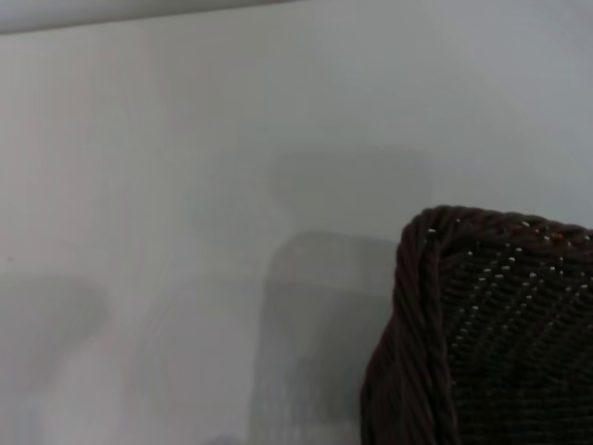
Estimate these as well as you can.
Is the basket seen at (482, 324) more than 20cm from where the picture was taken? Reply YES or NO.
YES.
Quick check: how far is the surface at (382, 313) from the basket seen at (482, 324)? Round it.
Around 5cm.
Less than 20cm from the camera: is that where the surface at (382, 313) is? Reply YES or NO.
NO.
